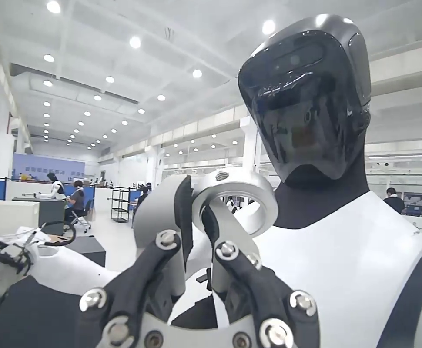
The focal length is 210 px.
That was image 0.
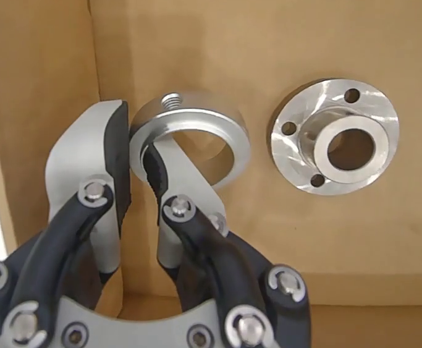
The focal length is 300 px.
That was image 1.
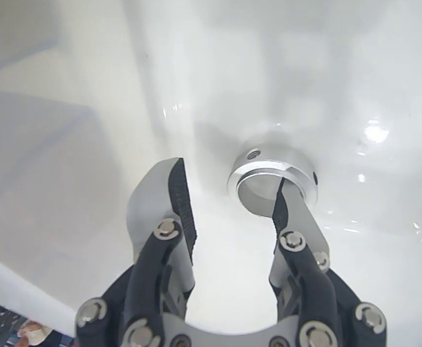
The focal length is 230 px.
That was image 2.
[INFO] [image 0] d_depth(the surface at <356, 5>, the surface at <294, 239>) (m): 3.4
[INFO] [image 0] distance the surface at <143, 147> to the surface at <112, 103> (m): 1.7
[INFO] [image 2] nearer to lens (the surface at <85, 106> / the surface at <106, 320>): surface at <106, 320>
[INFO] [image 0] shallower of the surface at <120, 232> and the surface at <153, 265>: surface at <153, 265>
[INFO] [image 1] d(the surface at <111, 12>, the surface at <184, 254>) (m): 0.1
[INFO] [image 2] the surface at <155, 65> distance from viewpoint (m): 0.1
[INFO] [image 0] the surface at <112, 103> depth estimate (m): 7.0
